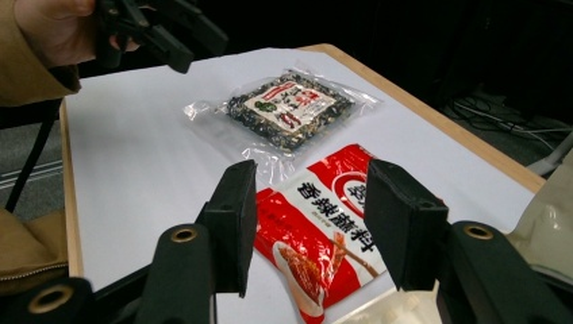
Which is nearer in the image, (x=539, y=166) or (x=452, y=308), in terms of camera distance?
(x=452, y=308)

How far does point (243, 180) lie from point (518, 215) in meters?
0.401

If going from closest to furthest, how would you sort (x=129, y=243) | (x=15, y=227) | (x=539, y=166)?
(x=129, y=243) < (x=15, y=227) < (x=539, y=166)

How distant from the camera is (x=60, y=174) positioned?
3.996 ft

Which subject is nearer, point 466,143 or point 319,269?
point 319,269

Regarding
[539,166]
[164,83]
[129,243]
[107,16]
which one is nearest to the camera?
[107,16]

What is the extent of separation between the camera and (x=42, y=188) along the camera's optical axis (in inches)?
45.82

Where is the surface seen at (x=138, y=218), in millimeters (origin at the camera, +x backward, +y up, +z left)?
(-315, -61, 159)

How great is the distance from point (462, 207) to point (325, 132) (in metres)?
0.200

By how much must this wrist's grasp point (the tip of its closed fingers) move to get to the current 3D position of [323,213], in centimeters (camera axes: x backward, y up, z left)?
(-21.1, -5.1, -3.2)

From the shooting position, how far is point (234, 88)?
521mm

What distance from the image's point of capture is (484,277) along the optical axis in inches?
2.11

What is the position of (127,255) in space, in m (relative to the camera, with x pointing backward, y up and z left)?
(-0.283, -0.091, 0.153)

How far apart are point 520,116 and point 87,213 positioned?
7.434 ft

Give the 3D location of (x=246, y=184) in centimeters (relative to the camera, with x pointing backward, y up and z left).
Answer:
(-8.5, -0.6, 1.1)

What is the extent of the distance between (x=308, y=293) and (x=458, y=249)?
0.693 ft

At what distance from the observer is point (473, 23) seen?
4.354ft

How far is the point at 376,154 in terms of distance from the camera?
0.417 meters

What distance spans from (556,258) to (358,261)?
0.504ft

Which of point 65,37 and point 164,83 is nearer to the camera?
point 65,37

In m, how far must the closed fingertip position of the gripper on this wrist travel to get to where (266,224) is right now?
0.196

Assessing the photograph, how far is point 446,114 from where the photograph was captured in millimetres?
1762

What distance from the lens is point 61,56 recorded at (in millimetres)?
324

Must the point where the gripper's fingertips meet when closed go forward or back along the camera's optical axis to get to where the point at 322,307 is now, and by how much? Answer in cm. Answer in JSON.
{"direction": "forward", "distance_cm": 13.8}

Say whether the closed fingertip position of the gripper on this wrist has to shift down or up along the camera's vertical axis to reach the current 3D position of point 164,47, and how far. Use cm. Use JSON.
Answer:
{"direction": "up", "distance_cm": 10.7}

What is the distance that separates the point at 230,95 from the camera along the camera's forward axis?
506 millimetres

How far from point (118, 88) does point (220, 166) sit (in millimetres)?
269
